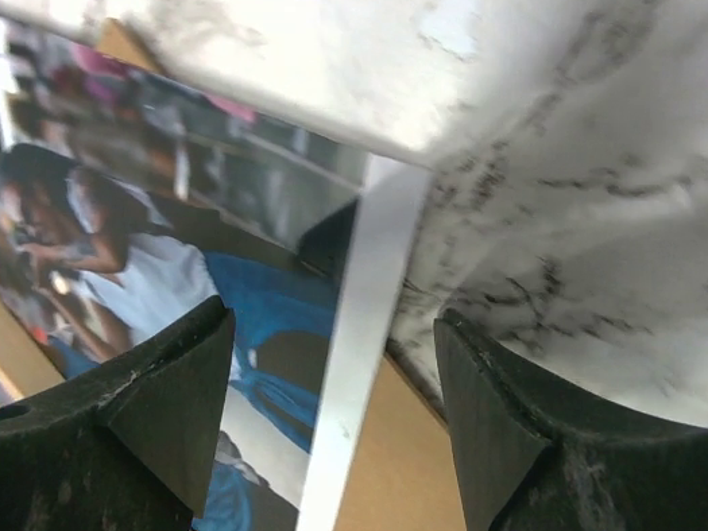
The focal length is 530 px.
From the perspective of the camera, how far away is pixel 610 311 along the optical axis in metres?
0.127

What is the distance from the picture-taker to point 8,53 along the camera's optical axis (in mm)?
191

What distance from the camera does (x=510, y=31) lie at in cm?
11.0

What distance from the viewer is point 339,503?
0.209 m

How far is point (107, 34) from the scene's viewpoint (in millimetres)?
163

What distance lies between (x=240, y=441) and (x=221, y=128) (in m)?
0.133

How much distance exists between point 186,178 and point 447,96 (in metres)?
0.092

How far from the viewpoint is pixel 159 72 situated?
0.532 ft

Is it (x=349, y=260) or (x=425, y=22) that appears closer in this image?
(x=425, y=22)

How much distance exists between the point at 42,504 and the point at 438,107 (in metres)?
0.107

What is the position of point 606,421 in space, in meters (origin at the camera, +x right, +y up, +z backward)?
(0.035, -0.021, -0.072)

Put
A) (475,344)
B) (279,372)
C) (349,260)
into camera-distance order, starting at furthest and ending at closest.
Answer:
1. (279,372)
2. (349,260)
3. (475,344)

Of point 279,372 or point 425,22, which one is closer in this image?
point 425,22

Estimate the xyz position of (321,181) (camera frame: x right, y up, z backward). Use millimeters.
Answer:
(-9, 24, -148)

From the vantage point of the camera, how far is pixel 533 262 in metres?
0.130

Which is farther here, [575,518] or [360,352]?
[360,352]

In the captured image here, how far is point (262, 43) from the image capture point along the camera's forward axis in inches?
5.53

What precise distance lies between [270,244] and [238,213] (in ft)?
0.048

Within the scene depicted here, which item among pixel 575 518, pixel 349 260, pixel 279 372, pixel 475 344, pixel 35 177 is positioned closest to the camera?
pixel 575 518

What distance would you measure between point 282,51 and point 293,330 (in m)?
0.089

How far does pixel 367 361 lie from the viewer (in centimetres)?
16.9

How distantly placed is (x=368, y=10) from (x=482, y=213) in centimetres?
5.6

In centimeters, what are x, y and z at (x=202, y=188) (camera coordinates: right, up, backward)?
(-4.9, 2.5, -17.1)
